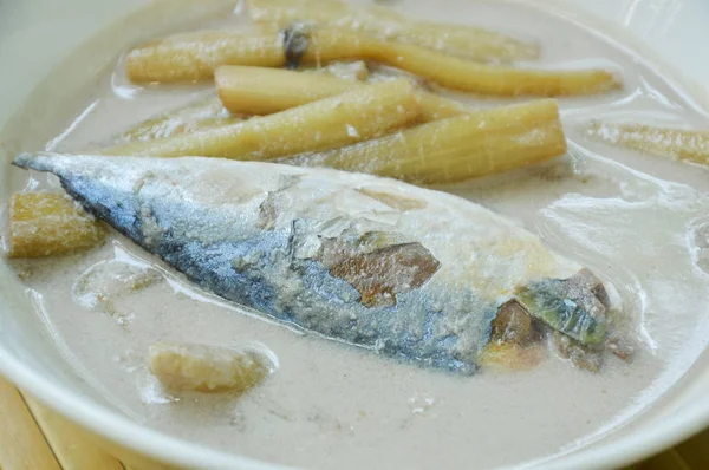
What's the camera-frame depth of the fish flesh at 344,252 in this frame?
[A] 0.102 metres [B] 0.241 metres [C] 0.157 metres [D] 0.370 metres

[B] 0.241 metres

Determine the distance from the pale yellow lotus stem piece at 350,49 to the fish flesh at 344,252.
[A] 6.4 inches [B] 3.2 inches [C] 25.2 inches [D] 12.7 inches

[B] 3.2 inches

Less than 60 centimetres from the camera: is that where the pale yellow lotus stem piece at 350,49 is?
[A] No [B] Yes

[B] Yes

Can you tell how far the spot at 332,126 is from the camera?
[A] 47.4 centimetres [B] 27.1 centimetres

[B] 27.1 centimetres

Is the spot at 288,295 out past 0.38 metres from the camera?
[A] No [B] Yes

[A] No

